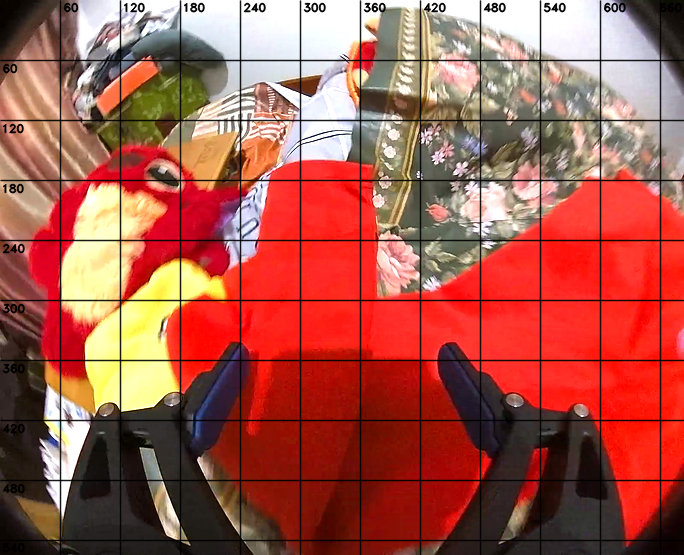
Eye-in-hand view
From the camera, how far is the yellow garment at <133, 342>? Around 15.6 cm.
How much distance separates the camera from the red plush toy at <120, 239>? Around 18.0 cm.
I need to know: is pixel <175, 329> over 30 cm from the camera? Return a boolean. False
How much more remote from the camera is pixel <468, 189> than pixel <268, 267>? Around 5.3 cm.
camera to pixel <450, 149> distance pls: Around 20.9 cm.
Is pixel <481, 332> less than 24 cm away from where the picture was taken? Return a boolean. True
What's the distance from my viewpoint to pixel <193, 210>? Around 22.9 cm.
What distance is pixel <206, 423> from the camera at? Around 6.7 cm.
